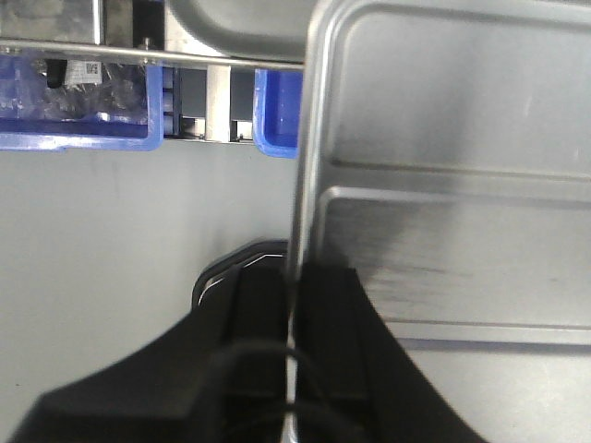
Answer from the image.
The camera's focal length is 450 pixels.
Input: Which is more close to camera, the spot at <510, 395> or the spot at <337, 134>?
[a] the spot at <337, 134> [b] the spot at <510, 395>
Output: a
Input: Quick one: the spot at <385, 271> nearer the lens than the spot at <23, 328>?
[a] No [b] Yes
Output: b
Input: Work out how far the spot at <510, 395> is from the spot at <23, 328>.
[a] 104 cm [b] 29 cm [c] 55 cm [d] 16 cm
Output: a
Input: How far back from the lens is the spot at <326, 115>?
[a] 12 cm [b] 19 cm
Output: a
